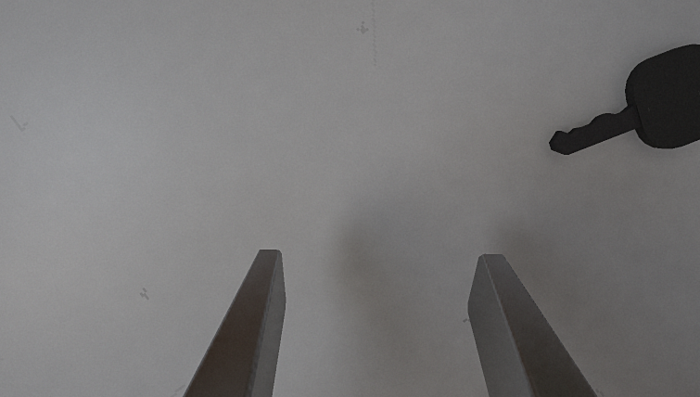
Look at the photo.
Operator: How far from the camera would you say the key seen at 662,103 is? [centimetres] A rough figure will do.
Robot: 13 cm or so.
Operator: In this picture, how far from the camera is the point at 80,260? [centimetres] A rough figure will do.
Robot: Approximately 12 cm.
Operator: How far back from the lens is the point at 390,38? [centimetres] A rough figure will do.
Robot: I'd estimate 13 cm.
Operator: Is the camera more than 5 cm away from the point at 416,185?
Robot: Yes
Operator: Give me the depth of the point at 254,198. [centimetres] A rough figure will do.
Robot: Roughly 13 cm from the viewpoint.
